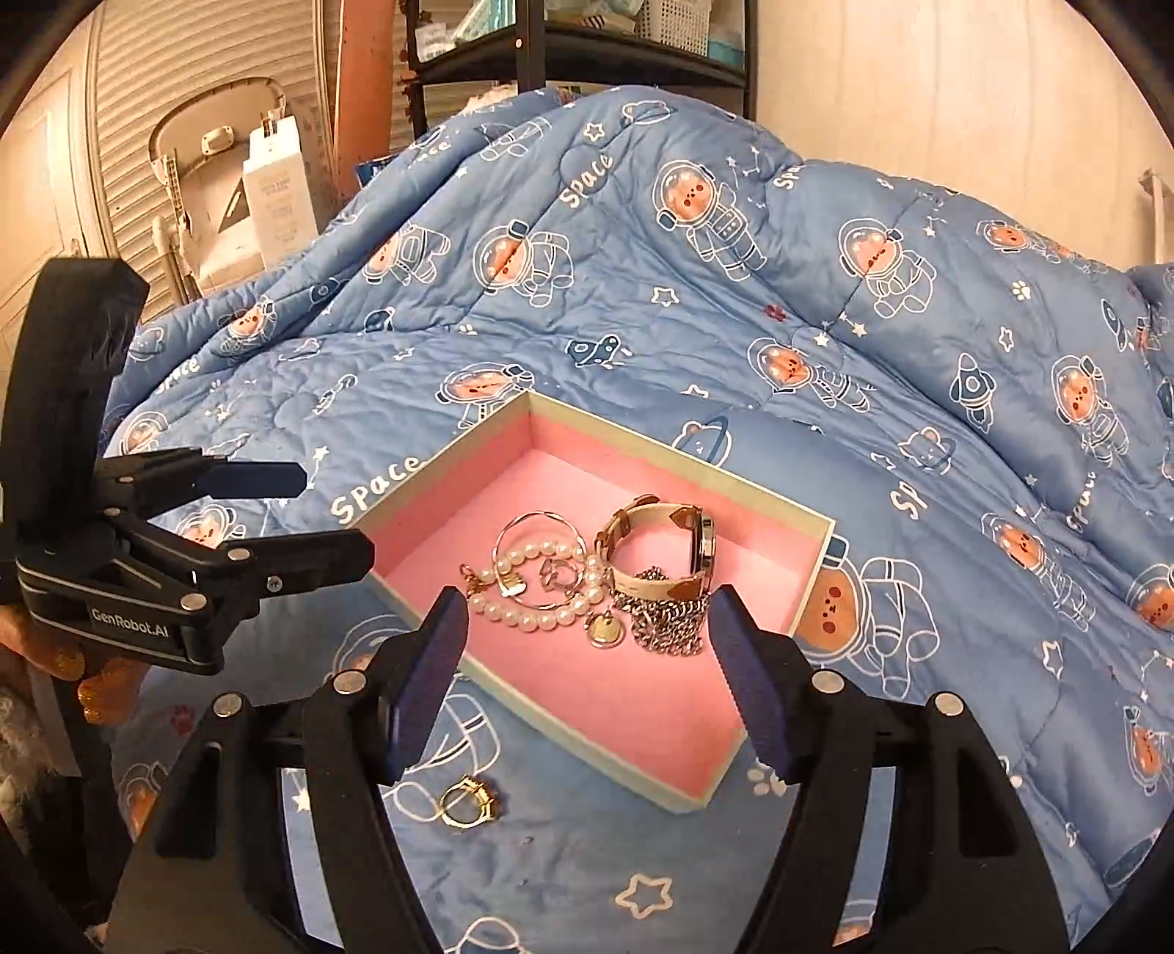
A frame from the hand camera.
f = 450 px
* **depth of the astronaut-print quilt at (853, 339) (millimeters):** 357
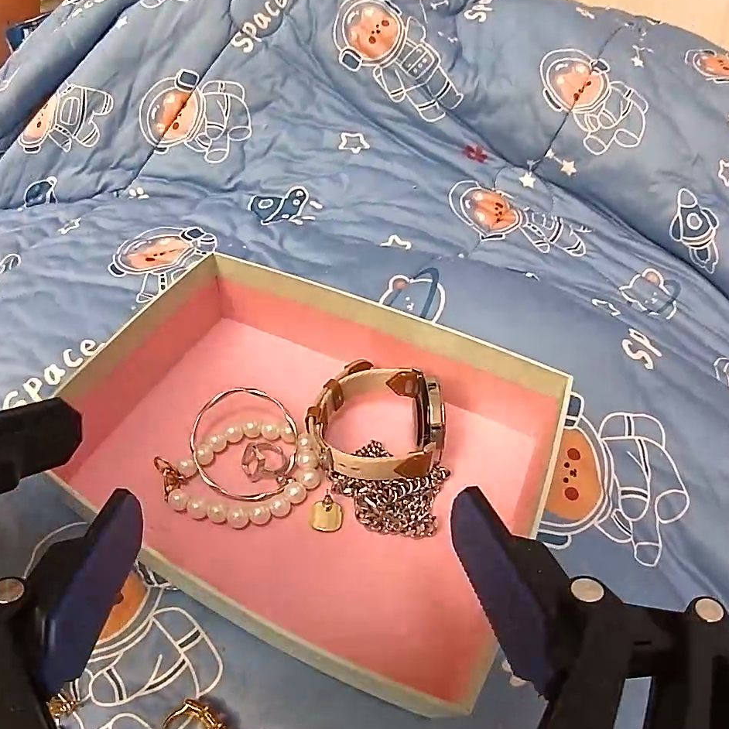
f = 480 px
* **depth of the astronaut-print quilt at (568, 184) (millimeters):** 343
